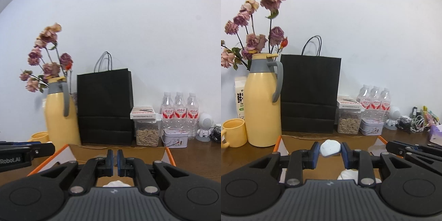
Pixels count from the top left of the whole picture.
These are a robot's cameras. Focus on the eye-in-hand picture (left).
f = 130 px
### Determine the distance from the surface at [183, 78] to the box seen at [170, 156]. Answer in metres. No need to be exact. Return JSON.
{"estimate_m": 0.42}

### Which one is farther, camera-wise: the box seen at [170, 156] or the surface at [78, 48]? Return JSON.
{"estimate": "surface at [78, 48]"}

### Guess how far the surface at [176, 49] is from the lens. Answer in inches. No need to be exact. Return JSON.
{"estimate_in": 20}

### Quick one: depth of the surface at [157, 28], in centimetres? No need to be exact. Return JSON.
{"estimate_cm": 52}

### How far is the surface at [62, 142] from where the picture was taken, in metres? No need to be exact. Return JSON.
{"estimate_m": 0.47}

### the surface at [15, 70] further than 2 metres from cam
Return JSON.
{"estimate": false}

